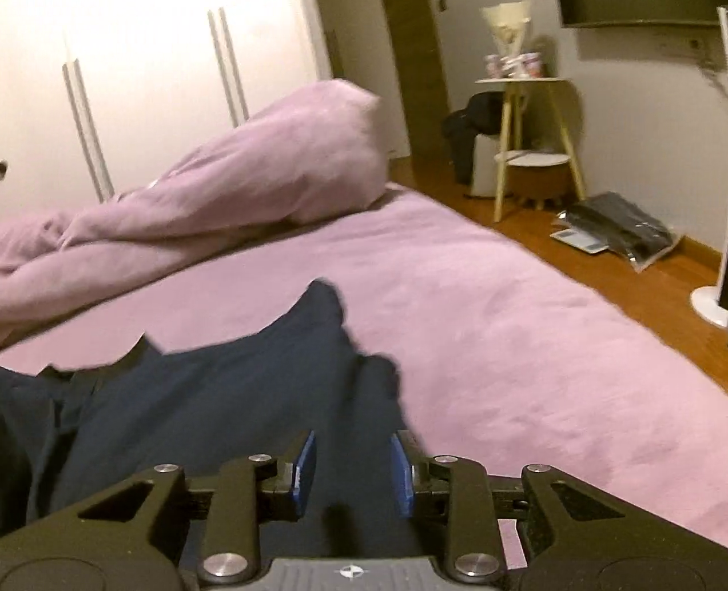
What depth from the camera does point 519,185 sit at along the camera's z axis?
201.3 centimetres

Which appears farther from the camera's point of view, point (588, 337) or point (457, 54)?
point (457, 54)

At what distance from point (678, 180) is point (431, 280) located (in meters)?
1.575

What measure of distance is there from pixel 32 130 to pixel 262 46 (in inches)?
50.93

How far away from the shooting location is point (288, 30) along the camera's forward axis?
1.882m

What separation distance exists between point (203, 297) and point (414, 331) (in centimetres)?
33.3

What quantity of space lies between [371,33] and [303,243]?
11.661 ft

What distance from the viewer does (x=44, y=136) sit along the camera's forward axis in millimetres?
1684

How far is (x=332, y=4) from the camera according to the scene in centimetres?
318.2

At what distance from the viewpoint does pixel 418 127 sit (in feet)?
11.520

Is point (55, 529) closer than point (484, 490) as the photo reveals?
Yes

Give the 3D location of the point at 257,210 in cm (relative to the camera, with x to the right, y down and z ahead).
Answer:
(-18.3, -15.0, 72.0)

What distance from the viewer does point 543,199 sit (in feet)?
6.639

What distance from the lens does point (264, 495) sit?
87 millimetres

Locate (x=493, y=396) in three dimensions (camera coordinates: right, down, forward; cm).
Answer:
(9.9, 7.5, 30.9)

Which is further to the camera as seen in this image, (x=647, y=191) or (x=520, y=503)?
(x=647, y=191)

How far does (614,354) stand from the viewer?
315mm
